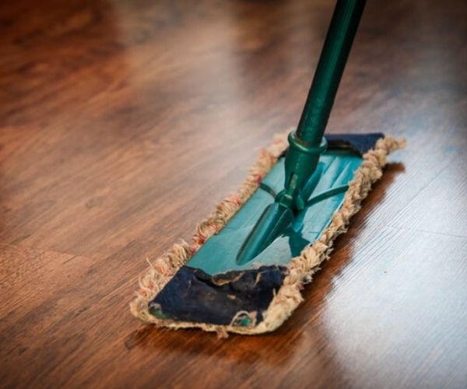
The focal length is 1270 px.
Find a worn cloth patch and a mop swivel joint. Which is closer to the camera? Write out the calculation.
Worn cloth patch: pixel (218, 295), depth: about 132.0 cm
Mop swivel joint: pixel (299, 171), depth: about 147.1 cm
Comparison: 132.0 < 147.1
Closer: worn cloth patch
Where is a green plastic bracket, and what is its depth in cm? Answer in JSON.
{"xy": [294, 230], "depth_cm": 143.1}
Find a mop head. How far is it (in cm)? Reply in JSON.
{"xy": [254, 282], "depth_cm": 132.2}
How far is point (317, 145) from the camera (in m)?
1.469
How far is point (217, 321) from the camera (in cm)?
129.4
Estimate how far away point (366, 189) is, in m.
1.526
